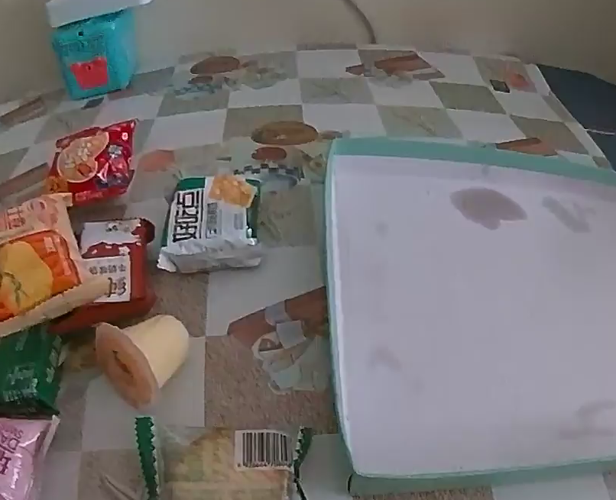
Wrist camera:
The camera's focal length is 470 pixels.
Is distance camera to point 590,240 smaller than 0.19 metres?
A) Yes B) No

B)

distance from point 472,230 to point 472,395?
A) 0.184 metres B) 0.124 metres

B)

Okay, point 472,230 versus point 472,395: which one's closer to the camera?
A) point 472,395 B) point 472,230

A)

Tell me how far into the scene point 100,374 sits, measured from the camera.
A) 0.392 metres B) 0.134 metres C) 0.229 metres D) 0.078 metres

C)

